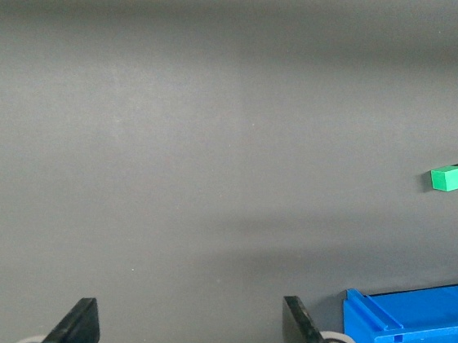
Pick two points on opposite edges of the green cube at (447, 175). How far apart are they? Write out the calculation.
Real size ≈ 4.3 cm
Edges: (447, 166), (449, 191)
Size in the image = √((449 - 447)² + (191 - 166)²) = 25 px
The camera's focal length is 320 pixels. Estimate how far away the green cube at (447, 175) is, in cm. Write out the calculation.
Distance = focal length · real size / size in the image = 320 · 4.3 / 25 = 55.0 cm
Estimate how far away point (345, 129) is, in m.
0.551
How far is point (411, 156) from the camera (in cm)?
56.4
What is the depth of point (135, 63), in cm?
52.0
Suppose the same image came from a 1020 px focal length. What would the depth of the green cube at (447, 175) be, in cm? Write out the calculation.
Distance = focal length · real size / size in the image = 1020 · 4.3 / 25 = 175.4 cm
